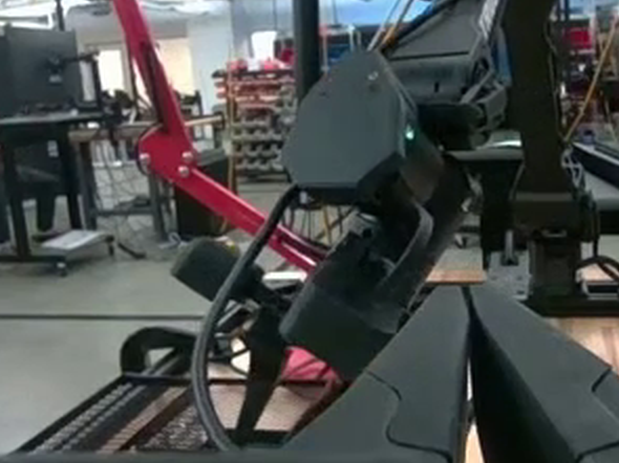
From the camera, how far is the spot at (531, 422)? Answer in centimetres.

6.9 centimetres

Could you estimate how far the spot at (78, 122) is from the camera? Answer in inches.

145.5 inches

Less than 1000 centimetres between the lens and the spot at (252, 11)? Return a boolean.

true

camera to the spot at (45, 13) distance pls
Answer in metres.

4.804 metres

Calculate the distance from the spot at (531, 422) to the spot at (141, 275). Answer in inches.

129.9 inches

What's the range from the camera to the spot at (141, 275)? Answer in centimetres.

327.0 centimetres

